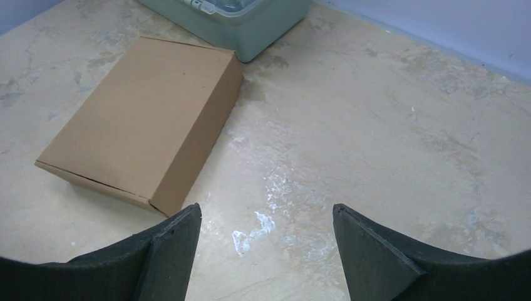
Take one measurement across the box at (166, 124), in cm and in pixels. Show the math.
Physical size: about 20.0 cm
Opposite edges: (96, 89), (211, 147)
Apparent size = sqrt((211 - 96)^2 + (147 - 89)^2) = 129 px
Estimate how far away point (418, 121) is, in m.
0.401
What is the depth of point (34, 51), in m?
0.580
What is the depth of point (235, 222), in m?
0.351
